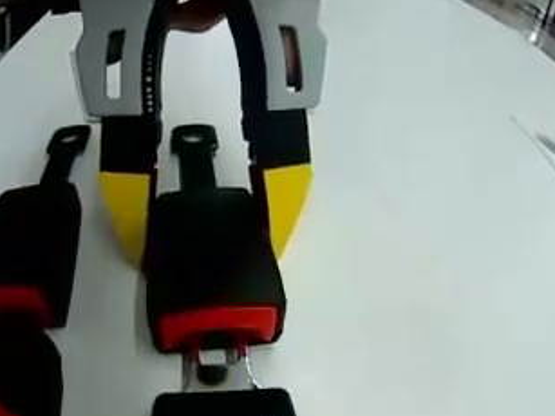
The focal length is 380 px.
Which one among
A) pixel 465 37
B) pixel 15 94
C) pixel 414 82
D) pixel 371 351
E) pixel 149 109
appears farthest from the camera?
pixel 465 37

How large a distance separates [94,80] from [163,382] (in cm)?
11.7

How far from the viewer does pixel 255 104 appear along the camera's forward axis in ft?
0.476

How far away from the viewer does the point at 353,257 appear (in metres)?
0.189

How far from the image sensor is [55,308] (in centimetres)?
12.7

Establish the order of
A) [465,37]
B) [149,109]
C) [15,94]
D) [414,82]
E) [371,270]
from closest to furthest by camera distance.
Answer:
[149,109]
[371,270]
[15,94]
[414,82]
[465,37]

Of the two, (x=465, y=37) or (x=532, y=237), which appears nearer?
(x=532, y=237)

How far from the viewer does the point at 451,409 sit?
140 mm

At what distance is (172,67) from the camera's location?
0.318 meters

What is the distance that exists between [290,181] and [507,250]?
15.8 centimetres

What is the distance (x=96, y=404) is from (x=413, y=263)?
16.5 cm

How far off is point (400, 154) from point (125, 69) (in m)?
0.191

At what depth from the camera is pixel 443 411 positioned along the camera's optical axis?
0.139 m

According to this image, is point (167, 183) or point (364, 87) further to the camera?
point (364, 87)

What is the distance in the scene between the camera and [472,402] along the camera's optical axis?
144mm

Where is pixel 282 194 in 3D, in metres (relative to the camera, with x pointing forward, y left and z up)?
(0.157, -0.002, 0.006)

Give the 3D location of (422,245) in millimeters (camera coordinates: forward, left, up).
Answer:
(204, -81, -17)

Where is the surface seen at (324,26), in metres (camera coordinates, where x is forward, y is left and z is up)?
(0.435, -0.065, 0.226)

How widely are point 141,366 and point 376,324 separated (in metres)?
0.104

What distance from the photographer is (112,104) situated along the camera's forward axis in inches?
5.03

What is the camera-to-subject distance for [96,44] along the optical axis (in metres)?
0.119

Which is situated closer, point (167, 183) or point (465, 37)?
point (167, 183)

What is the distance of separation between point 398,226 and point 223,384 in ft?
0.432
